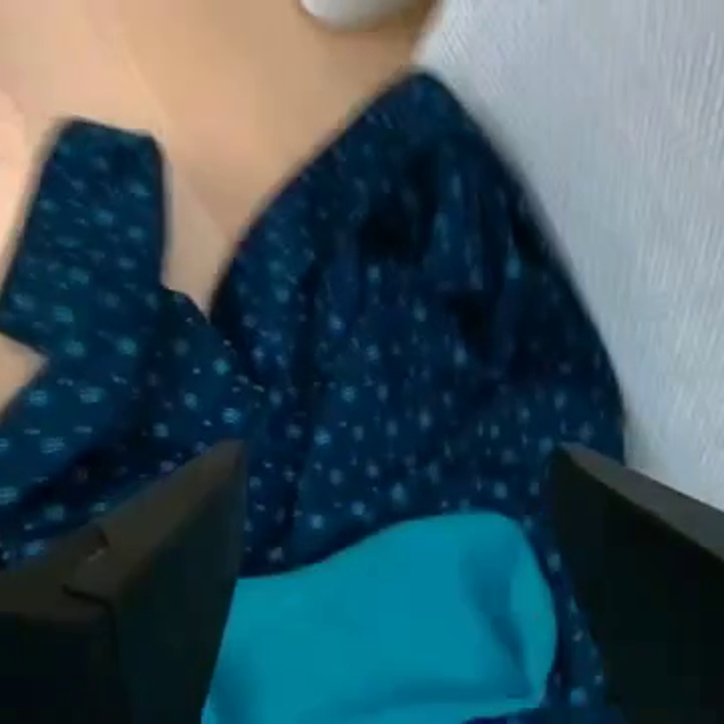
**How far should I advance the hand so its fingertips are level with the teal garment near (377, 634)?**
88 mm

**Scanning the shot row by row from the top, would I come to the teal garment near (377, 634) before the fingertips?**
no

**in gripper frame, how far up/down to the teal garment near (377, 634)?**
down 118 mm

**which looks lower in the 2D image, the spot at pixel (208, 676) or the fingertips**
the spot at pixel (208, 676)

